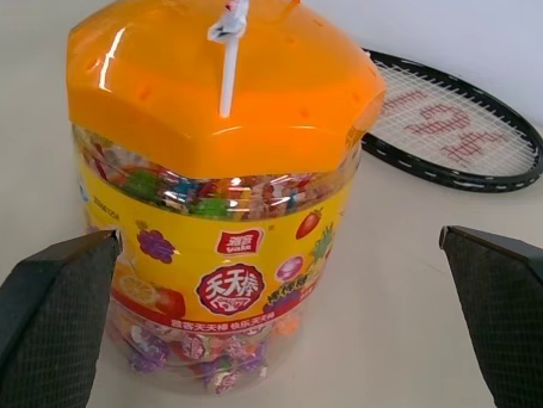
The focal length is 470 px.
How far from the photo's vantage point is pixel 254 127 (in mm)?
163

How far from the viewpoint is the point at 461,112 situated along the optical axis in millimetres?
592

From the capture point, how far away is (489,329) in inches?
3.33

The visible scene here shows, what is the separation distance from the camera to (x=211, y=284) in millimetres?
215

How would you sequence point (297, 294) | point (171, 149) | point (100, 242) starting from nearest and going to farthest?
point (100, 242) → point (171, 149) → point (297, 294)

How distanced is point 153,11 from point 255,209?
0.091m

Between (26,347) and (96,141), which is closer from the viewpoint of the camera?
(26,347)

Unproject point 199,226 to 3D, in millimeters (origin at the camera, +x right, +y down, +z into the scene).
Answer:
(-29, 9, 192)

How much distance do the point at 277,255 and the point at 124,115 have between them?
0.089 metres

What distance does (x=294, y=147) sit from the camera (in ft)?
0.564

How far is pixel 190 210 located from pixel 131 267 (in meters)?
0.056

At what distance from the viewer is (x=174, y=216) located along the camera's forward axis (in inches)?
7.49

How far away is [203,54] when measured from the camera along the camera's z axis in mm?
169

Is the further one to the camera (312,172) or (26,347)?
(312,172)

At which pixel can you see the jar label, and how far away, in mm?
(234, 279), 215 mm

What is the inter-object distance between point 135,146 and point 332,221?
10.0cm

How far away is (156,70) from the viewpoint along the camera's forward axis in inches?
6.60

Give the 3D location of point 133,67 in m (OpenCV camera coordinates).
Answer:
(-0.051, -0.050, 0.171)
